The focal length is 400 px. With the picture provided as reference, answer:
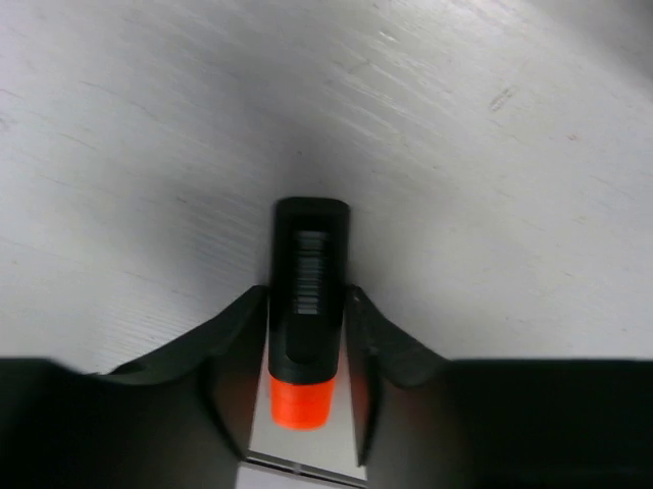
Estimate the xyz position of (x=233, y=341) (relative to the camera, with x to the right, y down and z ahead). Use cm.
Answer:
(-2.0, 2.2, 9.5)

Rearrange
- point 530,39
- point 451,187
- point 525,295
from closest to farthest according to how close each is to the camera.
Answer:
point 530,39 < point 451,187 < point 525,295

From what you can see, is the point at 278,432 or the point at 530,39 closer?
the point at 530,39

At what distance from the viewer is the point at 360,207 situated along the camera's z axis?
128 mm

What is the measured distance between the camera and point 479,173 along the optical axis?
0.397ft

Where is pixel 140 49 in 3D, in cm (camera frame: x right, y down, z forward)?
(-4.6, -5.2, 10.3)

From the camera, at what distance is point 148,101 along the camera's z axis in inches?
4.32

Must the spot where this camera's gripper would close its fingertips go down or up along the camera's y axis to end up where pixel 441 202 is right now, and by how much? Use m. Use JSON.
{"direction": "up", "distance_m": 0.031}

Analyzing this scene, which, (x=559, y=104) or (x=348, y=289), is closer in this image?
(x=559, y=104)

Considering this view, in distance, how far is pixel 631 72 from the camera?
105 millimetres

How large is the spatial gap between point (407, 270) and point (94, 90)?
11.1cm

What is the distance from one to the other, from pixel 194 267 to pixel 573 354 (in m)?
0.158

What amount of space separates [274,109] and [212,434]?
0.271 ft

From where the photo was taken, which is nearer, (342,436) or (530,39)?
(530,39)

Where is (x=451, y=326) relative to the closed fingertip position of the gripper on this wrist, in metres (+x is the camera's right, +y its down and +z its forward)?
(0.058, 0.014, 0.009)

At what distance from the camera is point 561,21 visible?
98 mm

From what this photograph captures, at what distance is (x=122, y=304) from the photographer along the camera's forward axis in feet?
0.501

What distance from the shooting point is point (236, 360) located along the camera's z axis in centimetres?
10.0

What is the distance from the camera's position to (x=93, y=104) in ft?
0.362

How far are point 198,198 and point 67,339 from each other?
0.093m

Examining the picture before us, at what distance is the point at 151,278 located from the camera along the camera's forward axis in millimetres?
145

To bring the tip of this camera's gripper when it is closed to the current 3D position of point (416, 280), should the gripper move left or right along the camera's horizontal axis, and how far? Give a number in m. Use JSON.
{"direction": "right", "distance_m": 0.041}

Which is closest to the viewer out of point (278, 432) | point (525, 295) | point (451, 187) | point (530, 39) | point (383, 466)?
point (383, 466)

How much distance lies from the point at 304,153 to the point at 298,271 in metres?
0.037

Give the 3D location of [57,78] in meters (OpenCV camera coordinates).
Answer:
(-0.070, -0.046, 0.107)

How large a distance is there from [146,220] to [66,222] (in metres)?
0.027

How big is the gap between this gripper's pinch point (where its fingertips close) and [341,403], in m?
0.069
